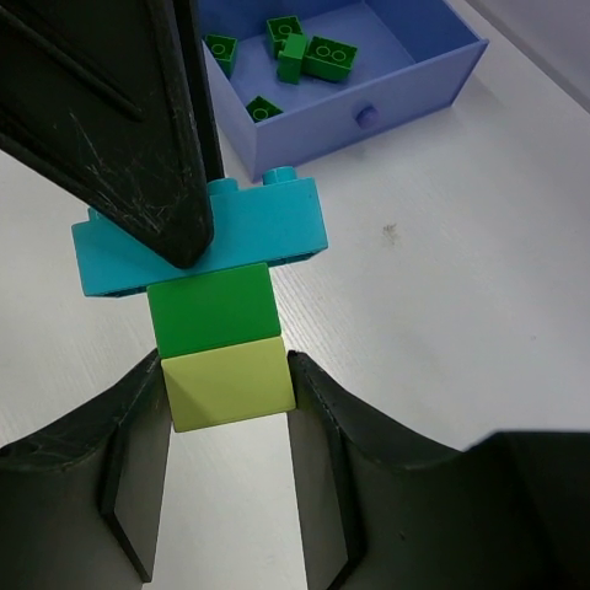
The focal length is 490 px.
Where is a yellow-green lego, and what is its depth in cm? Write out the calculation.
Location: (231, 384)
Endpoints: (169, 396), (289, 372)
Size in the image = √((289 - 169)² + (396 - 372)²) = 122 px
Real size ≈ 3.0 cm
Distance = focal length × real size / size in the image = 490 × 3.0 / 122 = 12.0 cm
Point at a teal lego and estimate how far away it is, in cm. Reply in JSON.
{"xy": [271, 224], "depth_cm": 12.2}
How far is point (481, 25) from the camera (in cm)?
52.0
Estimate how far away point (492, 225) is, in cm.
42.1
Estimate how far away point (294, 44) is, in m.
0.454
